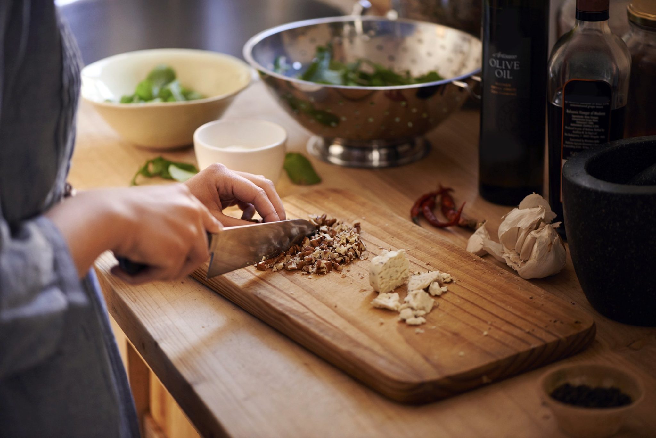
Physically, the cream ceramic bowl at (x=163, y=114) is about 0.214m in length.
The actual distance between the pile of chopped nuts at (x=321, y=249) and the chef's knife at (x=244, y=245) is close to 0.079m.
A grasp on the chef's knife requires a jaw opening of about 0.037m.
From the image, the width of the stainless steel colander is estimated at 0.252m.
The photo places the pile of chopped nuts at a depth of 0.941m.
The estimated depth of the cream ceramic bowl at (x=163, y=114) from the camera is 1.187m.
